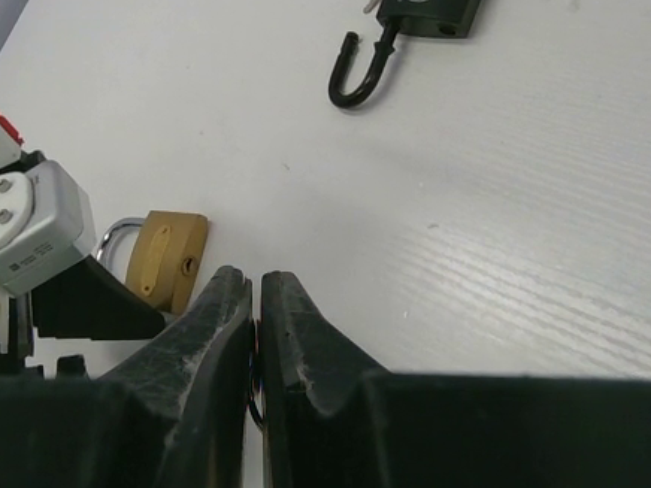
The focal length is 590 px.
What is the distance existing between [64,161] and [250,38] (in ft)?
0.698

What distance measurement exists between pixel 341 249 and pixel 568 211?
0.116 m

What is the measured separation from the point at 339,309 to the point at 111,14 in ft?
1.338

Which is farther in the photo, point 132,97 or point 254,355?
point 132,97

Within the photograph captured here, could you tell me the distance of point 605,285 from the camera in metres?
0.260

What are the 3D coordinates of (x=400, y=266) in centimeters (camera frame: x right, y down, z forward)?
(3.8, 1.1, 30.9)

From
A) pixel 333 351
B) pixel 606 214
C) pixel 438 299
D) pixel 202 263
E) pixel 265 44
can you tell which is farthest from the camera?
pixel 265 44

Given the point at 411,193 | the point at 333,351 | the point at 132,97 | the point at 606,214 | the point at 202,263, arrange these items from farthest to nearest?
the point at 132,97, the point at 202,263, the point at 411,193, the point at 606,214, the point at 333,351

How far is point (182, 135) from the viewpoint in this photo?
0.432 m

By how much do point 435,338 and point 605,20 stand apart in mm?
176

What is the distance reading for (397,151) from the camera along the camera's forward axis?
0.331 meters

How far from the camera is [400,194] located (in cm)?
32.2

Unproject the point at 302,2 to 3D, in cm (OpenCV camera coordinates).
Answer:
(-1.6, -17.3, 40.8)

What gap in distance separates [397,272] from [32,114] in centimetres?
45.1

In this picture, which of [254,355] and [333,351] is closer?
[333,351]

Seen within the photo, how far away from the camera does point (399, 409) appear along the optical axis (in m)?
0.033

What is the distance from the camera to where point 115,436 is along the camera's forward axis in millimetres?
31

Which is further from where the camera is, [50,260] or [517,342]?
[517,342]

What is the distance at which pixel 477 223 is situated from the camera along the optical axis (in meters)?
0.296

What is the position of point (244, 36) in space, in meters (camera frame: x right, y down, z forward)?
(-0.061, -0.157, 0.429)

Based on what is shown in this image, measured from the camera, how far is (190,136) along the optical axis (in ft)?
1.398

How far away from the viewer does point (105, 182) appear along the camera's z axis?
46.4cm

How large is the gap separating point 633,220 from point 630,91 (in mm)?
62
